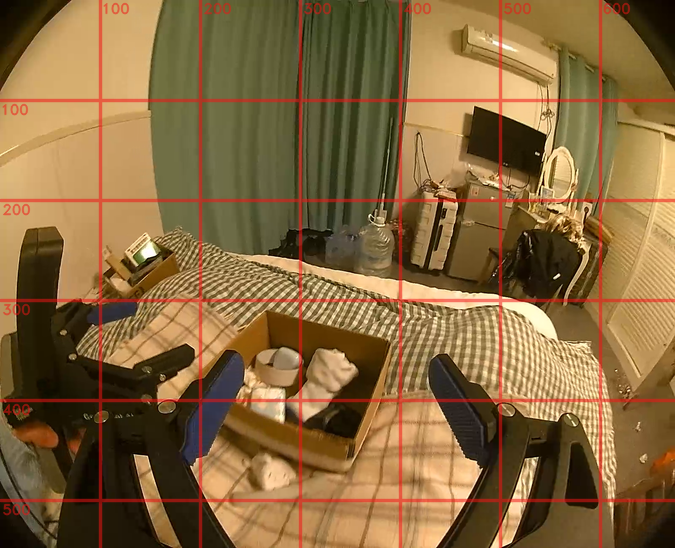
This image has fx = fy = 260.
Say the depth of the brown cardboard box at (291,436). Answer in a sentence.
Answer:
I'd say 254 millimetres.
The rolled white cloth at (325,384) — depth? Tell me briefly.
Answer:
371 millimetres.
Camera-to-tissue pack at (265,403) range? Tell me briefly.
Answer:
About 347 millimetres from the camera.
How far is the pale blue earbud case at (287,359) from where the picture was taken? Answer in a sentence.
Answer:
The depth is 430 millimetres.
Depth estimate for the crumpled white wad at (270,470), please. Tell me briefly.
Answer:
Approximately 257 millimetres.
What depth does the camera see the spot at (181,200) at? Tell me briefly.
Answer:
997 millimetres, roughly.
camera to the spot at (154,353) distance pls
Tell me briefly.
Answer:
356 millimetres, roughly.
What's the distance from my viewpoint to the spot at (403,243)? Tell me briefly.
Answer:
2096 millimetres from the camera.
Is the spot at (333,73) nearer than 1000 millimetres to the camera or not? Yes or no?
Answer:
no
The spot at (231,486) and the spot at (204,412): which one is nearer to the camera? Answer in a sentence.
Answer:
The spot at (204,412) is nearer the lens.
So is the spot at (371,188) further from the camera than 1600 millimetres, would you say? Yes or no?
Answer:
yes
